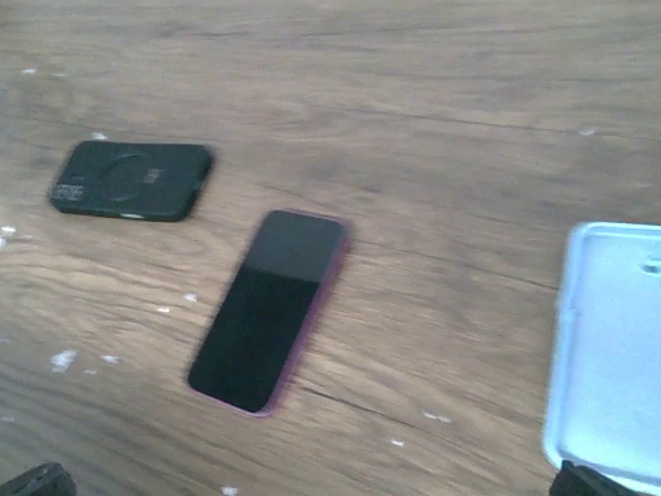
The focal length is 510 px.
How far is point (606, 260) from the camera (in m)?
0.302
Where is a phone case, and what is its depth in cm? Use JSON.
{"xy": [635, 410], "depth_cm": 26.5}
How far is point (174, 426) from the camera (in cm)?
33.8
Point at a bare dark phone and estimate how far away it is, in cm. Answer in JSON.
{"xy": [248, 351], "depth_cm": 33.9}
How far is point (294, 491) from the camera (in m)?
0.298
